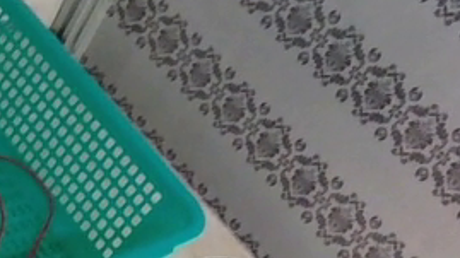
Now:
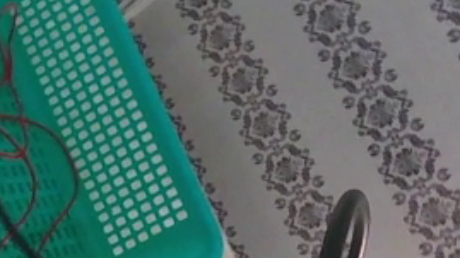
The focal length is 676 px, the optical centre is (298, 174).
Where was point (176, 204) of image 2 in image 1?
[148, 188]
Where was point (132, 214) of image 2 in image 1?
[110, 213]
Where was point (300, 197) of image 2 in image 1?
[288, 167]
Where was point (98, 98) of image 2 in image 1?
[53, 120]
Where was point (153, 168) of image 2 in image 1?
[116, 162]
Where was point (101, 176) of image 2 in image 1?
[72, 187]
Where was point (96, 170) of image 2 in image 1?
[66, 182]
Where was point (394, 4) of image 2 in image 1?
out of view
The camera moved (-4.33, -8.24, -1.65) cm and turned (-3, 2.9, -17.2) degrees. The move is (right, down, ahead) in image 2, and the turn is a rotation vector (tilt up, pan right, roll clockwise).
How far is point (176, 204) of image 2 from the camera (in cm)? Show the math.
In image 1: (148, 188)
Lens distortion: small
Corrected for the turn = (148, 188) rotated by (3, -2.9, 17.2) degrees = (120, 102)
Disparity in y = 102 - 204 = -102 px
Pixels from centre = 102 - 174 = -72 px
Depth = (focal length * move down - pixels from centre * move ahead) / disparity = (676 * (-8.24) - (-72) * (-1.65)) / (-102) = (-5570.24 - 118.8) / (-102) = -5689.04 / (-102) = 55.8 cm
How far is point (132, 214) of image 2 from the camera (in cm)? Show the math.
In image 1: (110, 213)
Lens distortion: small
Corrected for the turn = (110, 213) rotated by (3, -2.9, 17.2) degrees = (75, 115)
Disparity in y = 115 - 214 = -99 px
Pixels from centre = 115 - 174 = -59 px
Depth = (focal length * move down - pixels from centre * move ahead) / disparity = (676 * (-8.24) - (-59) * (-1.65)) / (-99) = (-5570.24 - 97.35) / (-99) = -5667.59 / (-99) = 57.2 cm
